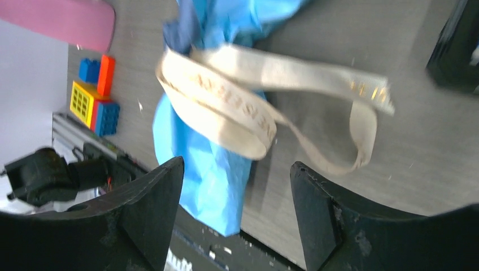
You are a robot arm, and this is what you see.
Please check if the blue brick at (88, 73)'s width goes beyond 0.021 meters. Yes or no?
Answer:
Yes
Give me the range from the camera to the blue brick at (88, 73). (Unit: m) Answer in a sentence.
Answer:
The camera sees the blue brick at (88, 73) at a depth of 0.475 meters.
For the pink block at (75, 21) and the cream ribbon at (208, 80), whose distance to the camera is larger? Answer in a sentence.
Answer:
In this photo, of the pink block at (75, 21) and the cream ribbon at (208, 80), the more distant one is the pink block.
